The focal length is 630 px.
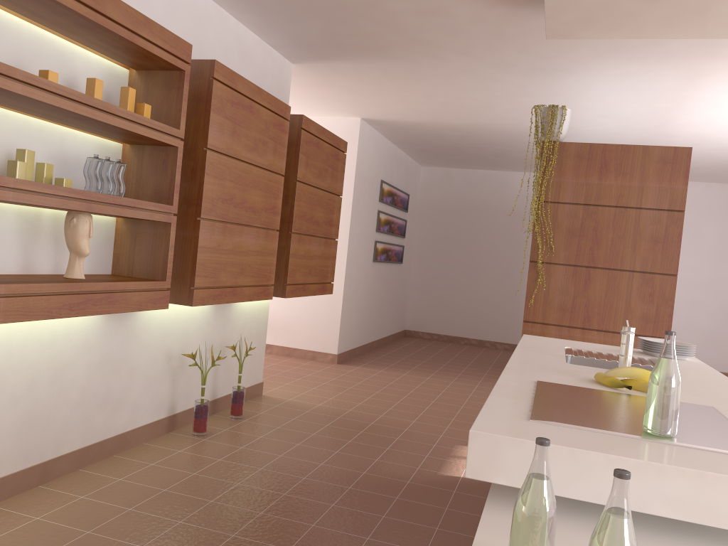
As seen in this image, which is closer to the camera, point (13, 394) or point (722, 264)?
point (13, 394)

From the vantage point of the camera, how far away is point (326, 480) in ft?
10.3

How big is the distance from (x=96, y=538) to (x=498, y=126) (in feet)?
16.5

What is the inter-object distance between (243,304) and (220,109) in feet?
5.28

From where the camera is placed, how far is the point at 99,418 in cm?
307

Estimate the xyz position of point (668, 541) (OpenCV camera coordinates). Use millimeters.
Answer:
(587, 517, 1214)

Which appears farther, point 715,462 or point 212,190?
point 212,190

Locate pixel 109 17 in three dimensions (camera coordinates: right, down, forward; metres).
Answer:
(-0.94, -0.95, 2.33)

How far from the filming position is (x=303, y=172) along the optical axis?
4178 millimetres

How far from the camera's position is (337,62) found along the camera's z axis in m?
4.57

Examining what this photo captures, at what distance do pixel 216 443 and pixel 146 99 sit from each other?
73.7 inches

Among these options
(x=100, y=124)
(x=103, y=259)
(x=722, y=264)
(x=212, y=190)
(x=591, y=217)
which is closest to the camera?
(x=100, y=124)

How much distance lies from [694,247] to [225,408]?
6622 millimetres

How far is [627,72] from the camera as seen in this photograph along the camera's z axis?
13.6 feet

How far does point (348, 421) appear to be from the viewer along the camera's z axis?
14.0 ft

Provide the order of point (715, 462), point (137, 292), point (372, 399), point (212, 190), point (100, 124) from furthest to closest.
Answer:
point (372, 399) > point (212, 190) > point (137, 292) > point (100, 124) > point (715, 462)

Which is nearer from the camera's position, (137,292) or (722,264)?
(137,292)

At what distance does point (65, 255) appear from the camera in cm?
265

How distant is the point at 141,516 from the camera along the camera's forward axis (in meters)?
2.53

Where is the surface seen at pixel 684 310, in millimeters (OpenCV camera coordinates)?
(4156, 484, 8180)

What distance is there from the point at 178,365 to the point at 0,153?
1.71 metres

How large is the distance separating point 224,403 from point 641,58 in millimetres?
3444

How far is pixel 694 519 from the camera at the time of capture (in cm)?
117
